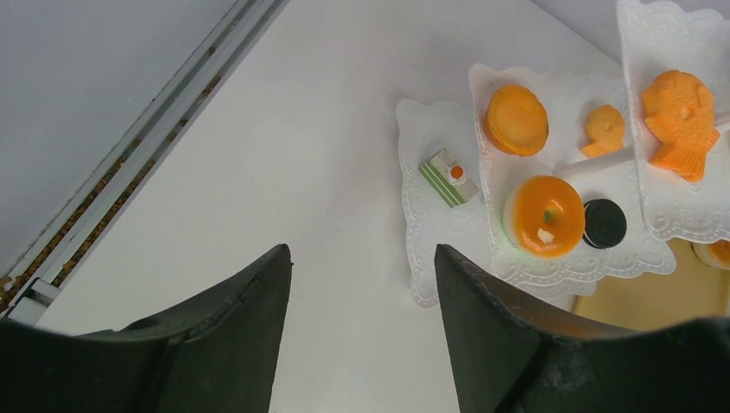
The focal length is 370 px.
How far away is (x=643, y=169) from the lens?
19.9cm

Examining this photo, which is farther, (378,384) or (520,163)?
(378,384)

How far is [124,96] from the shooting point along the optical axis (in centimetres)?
38.9

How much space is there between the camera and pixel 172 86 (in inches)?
17.43

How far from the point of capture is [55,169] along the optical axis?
352mm

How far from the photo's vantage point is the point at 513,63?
52.7 cm

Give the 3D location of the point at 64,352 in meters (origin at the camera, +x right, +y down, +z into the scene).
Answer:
(-0.034, 0.016, 0.042)

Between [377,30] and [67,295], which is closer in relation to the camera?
[67,295]

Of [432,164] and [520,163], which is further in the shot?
[432,164]

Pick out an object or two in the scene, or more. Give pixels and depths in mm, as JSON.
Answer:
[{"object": "black round", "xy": [604, 222], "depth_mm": 334}, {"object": "green-and-white cake slice", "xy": [448, 176], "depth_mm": 426}, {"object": "tart", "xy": [545, 216], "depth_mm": 295}]

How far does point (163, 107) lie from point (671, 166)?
478mm

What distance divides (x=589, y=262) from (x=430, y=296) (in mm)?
160

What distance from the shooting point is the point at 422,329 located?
415 millimetres

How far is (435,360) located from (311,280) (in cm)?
16.5

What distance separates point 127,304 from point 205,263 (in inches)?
3.05

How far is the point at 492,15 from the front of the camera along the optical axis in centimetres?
53.8

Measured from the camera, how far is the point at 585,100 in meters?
0.359

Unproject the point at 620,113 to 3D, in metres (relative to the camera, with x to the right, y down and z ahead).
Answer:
(0.247, -0.093, 0.358)
